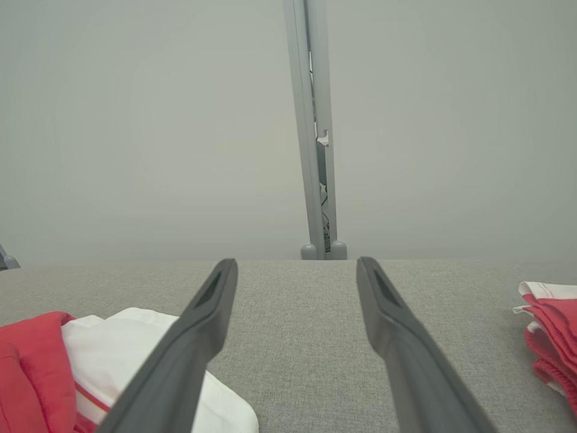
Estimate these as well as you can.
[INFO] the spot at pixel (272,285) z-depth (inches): 14.6
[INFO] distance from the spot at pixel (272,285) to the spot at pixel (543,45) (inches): 23.6
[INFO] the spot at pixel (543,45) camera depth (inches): 19.7
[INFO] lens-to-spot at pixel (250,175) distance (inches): 27.0
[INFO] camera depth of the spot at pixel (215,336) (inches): 3.2
